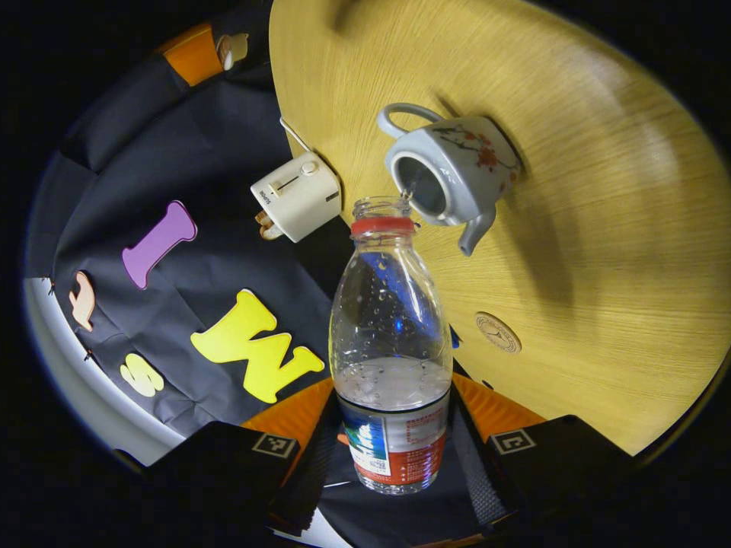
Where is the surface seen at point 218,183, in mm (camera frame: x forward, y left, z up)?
(524, 410, 274)

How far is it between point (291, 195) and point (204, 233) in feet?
0.98

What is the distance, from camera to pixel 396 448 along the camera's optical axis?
0.282ft

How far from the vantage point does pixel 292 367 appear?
65.5 centimetres

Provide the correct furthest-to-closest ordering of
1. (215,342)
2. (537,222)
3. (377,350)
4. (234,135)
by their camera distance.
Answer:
(215,342), (234,135), (537,222), (377,350)

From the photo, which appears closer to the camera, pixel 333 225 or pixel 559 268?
pixel 559 268

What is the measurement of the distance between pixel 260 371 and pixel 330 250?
46.8 centimetres

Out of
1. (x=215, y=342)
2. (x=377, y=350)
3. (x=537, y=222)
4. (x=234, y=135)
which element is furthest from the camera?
(x=215, y=342)

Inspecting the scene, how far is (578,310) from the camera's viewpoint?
17.7 cm

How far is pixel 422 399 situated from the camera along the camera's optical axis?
0.09 metres

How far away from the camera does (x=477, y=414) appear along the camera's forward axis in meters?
0.08

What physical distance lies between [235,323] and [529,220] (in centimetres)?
70.4

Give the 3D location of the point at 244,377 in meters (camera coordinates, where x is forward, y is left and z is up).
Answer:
(0.634, 0.399, -0.368)

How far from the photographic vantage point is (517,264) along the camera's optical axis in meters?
0.23

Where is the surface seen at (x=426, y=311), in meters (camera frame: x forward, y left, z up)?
(0.097, -0.026, -0.018)

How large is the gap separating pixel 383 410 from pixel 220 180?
692 mm

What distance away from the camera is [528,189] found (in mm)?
157

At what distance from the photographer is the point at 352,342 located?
9.9cm

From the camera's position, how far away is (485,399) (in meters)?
0.09

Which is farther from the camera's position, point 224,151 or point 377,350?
point 224,151

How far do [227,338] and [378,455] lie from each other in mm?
672

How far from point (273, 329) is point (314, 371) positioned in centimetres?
19.4

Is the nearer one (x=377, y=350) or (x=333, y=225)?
(x=377, y=350)
